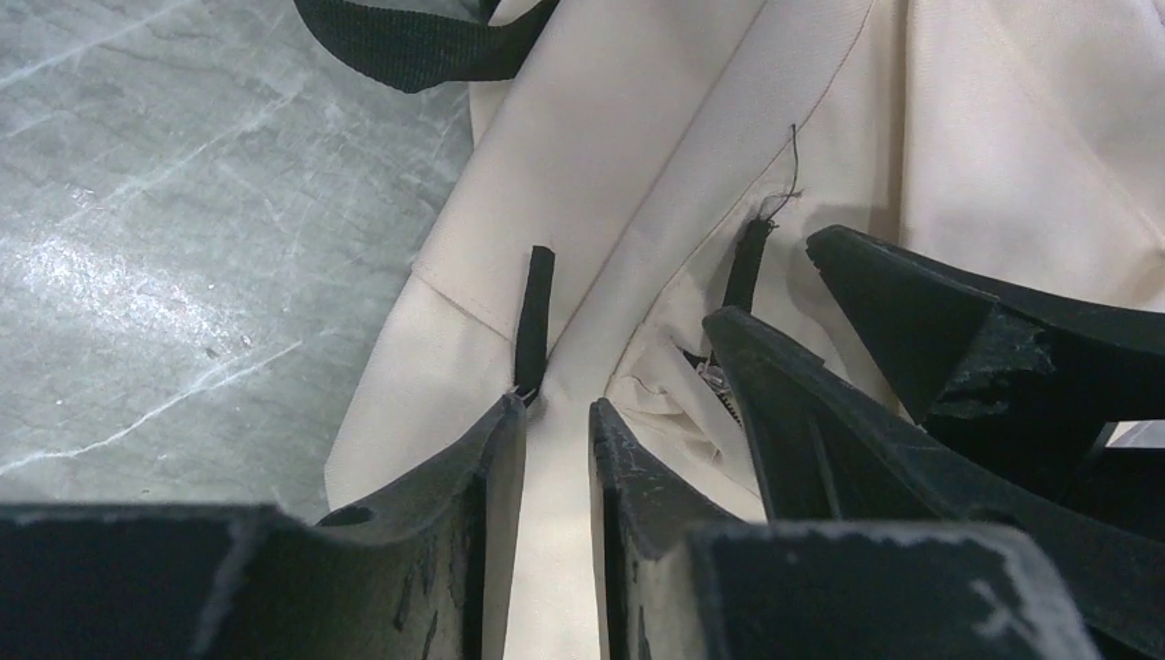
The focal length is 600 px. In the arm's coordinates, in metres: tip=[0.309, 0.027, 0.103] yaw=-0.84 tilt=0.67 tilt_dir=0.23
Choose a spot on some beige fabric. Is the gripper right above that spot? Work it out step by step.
Beige fabric: pixel (977, 106)
Going straight down, the gripper lands at: (506, 339)
Offset right in the image: about 0.151 m
Offset up in the image: about 0.076 m
Image right, in the arm's axes = (cos(yaw), sin(yaw)) = (cos(-0.84), sin(-0.84)) = (0.667, -0.745)
Image up, in the arm's axes = (-sin(yaw), cos(yaw)) = (0.745, 0.667)
Move = offset right * image right + offset up * image up = 0.151 * (0.667, -0.745) + 0.076 * (0.745, 0.667) = (0.157, -0.062) m
New position = tip + move = (0.309, 0.027) + (0.157, -0.062) = (0.466, -0.035) m
Length of the move = sqrt(0.157^2 + (-0.062)^2) = 0.169 m
Lined up (within 0.02 m)? 0.169 >= 0.02, so no
